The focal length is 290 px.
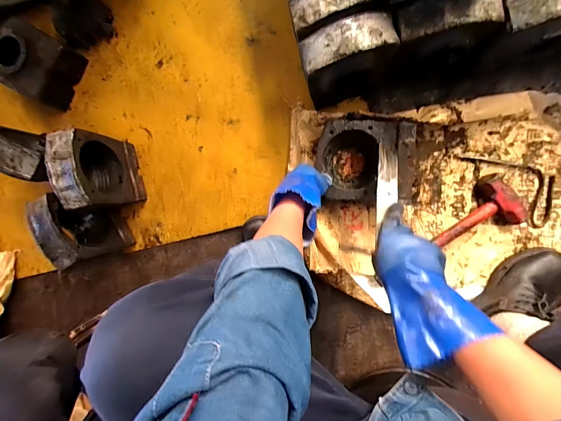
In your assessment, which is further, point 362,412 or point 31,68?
point 31,68

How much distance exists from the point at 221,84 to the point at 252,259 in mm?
533

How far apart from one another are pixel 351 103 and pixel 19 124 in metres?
0.858

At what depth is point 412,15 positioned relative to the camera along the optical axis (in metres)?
0.463

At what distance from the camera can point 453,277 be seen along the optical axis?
634 millimetres

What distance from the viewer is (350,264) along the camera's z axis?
64.0cm

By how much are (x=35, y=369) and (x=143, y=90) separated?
0.615 m

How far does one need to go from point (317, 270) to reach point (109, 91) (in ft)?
2.181

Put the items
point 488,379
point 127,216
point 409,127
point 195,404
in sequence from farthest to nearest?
point 127,216 > point 409,127 > point 488,379 > point 195,404

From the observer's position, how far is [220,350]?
0.703 ft

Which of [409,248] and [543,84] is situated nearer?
[409,248]

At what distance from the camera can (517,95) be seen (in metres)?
0.562

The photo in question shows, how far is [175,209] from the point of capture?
744 millimetres

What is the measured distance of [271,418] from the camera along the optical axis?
191mm

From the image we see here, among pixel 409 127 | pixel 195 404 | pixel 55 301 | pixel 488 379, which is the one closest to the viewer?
pixel 195 404

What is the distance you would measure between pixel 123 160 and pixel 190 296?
53.7 centimetres

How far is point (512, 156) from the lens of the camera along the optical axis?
60.6 centimetres

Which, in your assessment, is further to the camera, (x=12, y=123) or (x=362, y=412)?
(x=12, y=123)

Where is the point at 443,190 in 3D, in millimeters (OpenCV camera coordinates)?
(353, -43, 628)

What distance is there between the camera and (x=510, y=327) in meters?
0.519

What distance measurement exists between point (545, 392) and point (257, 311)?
0.848ft

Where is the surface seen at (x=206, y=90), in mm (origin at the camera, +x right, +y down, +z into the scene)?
(-178, -290, 692)

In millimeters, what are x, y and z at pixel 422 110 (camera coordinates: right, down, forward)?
(298, -211, 607)
